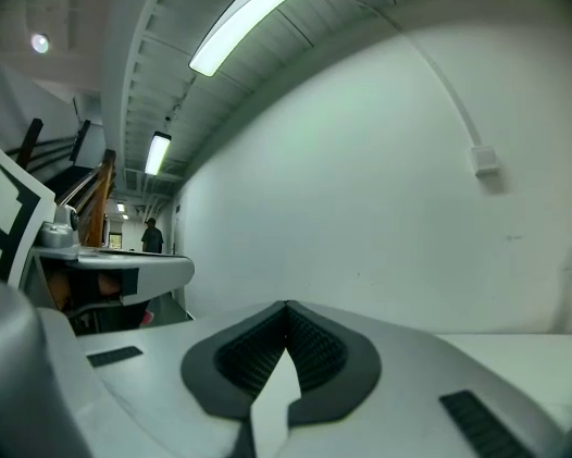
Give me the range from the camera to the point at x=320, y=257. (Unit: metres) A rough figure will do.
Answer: 0.8
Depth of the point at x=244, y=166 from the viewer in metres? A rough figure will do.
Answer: 1.3
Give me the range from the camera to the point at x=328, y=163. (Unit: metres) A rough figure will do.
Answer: 0.8
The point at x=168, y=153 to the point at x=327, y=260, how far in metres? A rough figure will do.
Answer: 3.0
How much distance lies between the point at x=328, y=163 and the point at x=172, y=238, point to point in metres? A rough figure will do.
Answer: 3.5
